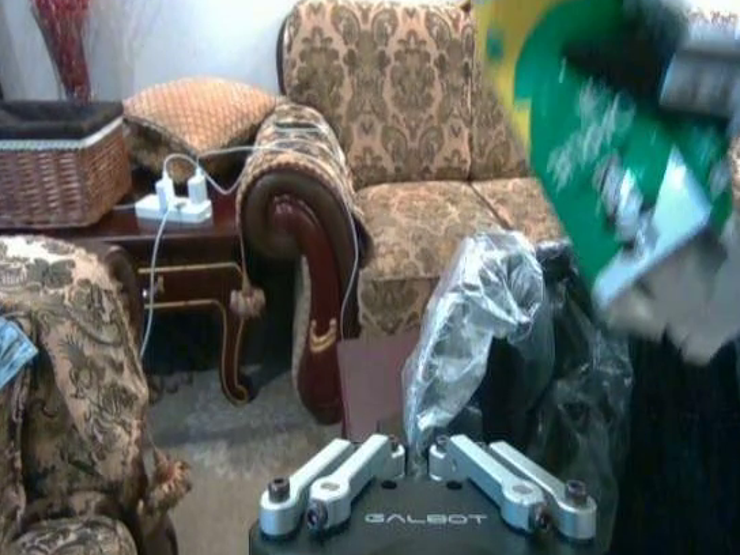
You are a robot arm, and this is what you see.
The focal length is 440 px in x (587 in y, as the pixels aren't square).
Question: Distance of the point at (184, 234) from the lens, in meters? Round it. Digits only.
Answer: 1.28

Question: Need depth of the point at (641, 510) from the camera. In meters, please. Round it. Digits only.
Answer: 0.25

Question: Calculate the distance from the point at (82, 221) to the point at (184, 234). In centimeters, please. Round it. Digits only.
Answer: 28

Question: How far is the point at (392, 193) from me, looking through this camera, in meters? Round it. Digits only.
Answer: 1.69

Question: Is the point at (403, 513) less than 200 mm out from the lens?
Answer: Yes.

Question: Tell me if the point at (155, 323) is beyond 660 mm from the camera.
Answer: Yes.

